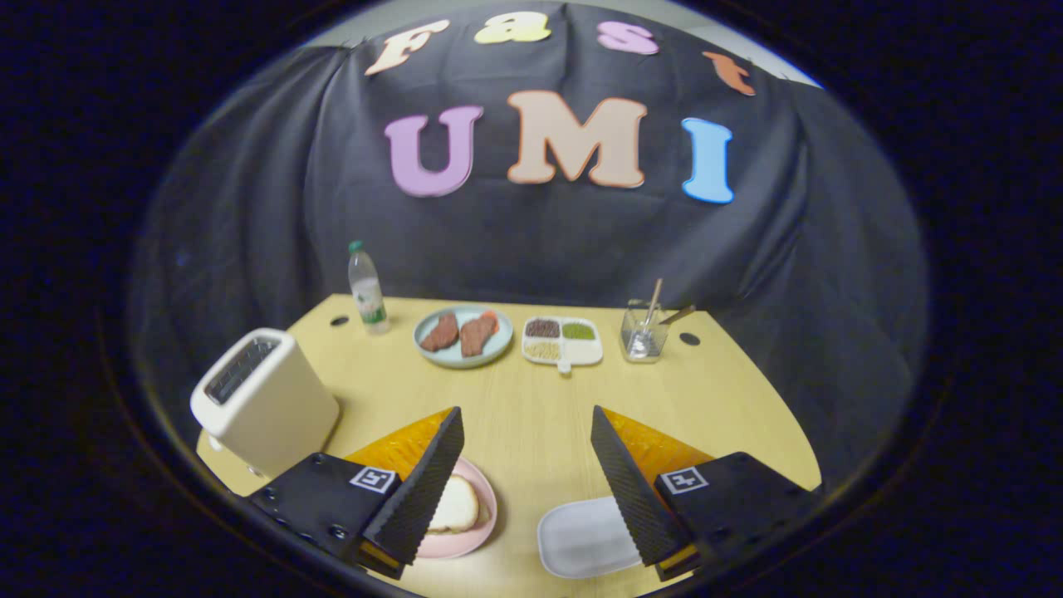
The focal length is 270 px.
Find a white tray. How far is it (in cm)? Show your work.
Location: (581, 351)
Endpoints: (521, 342), (600, 342)
Span in the image = 600 − 521 = 79 px
Real span ≈ 16.1 cm
Distance from the camera = focal length × real span / span in the image = 270 × 16.1 / 79 = 55.0 cm
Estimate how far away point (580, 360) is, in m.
0.49
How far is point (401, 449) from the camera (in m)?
0.09
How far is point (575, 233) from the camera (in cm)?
68.8
